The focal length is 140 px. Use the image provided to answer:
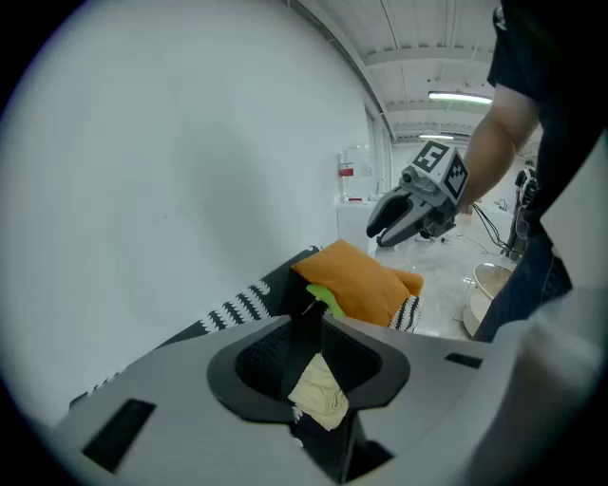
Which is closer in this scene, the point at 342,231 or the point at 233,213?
the point at 233,213

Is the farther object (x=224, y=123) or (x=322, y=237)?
(x=322, y=237)

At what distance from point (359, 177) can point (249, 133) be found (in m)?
0.898

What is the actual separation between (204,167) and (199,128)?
14.4 centimetres

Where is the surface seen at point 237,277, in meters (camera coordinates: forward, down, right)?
(0.551, 0.137, -0.275)

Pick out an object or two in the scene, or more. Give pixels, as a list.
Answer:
- shorts [320, 398]

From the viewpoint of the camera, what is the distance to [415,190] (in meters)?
0.197

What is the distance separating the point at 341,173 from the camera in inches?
44.37

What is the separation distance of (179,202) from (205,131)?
265 mm

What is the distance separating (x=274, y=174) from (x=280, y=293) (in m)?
0.567

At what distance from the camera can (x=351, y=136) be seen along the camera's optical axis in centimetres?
134.4

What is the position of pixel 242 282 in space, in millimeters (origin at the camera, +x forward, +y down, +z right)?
(571, 162, -264)

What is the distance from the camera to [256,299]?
22.44 inches

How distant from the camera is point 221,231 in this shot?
479 mm

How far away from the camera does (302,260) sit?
2.571ft

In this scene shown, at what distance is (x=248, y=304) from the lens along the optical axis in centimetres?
54.4

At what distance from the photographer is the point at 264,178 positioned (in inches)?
23.27

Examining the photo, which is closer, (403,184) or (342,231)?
(403,184)
